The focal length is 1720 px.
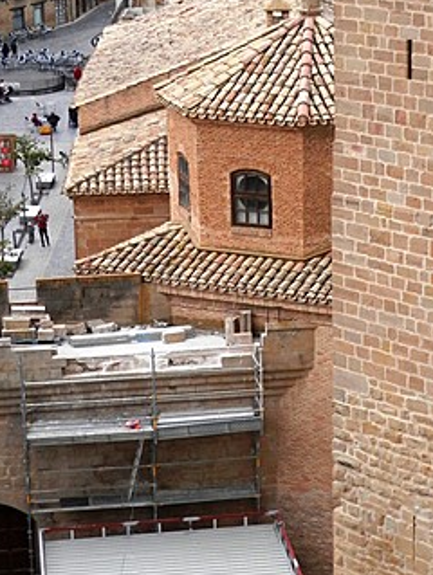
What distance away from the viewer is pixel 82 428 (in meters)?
23.3

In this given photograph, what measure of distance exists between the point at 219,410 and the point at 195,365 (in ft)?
2.28

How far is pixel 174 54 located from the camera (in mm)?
34004

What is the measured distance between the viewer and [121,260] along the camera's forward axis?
25250mm

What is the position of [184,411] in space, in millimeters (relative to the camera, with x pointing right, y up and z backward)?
(-429, -1695, -23534)

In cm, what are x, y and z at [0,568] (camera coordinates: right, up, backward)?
(-309, -403, -2491)

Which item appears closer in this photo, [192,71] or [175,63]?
[192,71]

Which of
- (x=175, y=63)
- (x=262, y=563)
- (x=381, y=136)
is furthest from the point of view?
(x=175, y=63)

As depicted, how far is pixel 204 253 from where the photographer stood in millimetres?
24751

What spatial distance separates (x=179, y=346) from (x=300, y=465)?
7.70 ft

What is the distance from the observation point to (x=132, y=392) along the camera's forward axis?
2340cm

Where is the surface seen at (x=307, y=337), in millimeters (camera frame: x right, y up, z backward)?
(1228, -681, -23206)

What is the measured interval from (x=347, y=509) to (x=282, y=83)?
8.54 meters

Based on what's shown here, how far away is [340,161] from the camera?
1620cm

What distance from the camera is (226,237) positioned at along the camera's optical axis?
80.4 feet

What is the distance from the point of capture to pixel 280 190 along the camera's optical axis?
2378cm

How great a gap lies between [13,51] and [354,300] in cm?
6267

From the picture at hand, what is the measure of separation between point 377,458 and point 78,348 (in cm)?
847

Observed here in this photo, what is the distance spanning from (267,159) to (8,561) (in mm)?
6852

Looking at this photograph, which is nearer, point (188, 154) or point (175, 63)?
point (188, 154)

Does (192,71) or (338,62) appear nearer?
(338,62)

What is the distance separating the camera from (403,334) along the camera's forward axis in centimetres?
1602

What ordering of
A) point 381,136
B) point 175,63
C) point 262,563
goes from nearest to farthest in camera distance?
point 381,136 < point 262,563 < point 175,63
